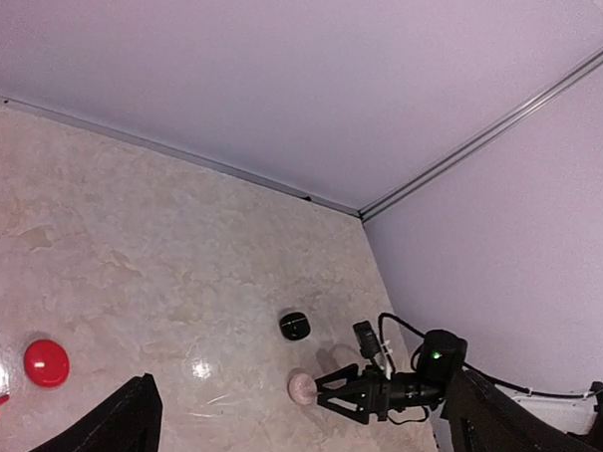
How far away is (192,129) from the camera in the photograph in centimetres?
57.0

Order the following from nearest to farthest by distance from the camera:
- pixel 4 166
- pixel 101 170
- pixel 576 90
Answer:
1. pixel 4 166
2. pixel 101 170
3. pixel 576 90

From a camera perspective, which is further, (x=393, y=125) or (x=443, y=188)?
(x=443, y=188)

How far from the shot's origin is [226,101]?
1.768 ft

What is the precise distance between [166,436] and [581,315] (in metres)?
0.826

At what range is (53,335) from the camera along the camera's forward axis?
11.51 inches

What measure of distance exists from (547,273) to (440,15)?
0.601 m

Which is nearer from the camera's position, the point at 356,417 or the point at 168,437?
the point at 168,437

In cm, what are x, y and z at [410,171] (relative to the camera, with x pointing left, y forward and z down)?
(-28.8, 89.9, -14.4)

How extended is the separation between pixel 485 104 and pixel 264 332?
688 mm

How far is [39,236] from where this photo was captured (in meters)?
0.328

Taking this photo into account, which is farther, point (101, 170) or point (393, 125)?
point (393, 125)

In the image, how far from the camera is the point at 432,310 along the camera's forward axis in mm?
853

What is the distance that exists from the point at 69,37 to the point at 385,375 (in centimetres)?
64.4

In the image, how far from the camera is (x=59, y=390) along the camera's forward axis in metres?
0.268

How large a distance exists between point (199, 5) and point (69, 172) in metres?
0.278

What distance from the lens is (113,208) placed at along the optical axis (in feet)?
1.396

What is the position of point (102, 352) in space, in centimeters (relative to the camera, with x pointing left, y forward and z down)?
(21.7, 32.5, 13.9)

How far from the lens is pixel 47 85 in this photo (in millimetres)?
388

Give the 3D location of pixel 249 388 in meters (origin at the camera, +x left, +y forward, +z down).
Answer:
(0.070, 0.443, 0.222)

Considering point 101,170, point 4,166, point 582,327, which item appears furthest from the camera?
point 582,327

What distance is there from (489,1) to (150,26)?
1.768 ft

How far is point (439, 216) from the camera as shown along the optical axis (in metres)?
0.885
